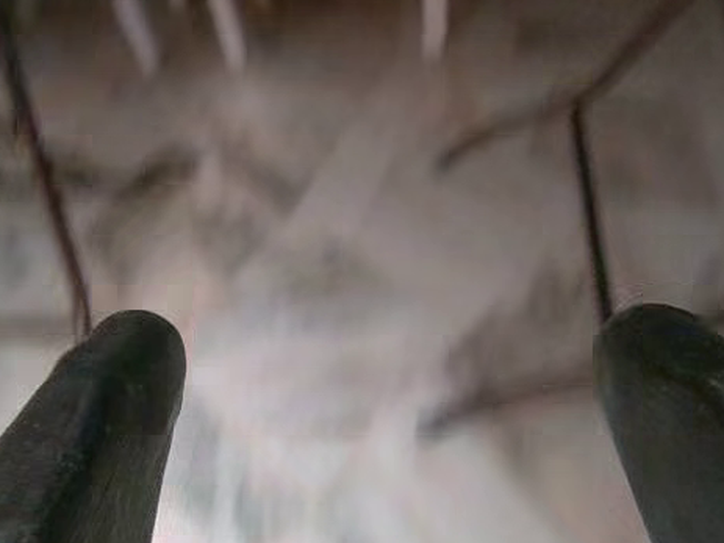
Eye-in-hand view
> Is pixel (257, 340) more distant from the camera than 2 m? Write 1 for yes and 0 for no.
0
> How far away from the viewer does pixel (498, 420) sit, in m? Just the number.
0.790
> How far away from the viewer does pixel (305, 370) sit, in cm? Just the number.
84.8
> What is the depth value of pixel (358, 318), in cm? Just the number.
88.3
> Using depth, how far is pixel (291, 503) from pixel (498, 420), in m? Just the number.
0.274
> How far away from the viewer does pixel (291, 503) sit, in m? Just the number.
0.753
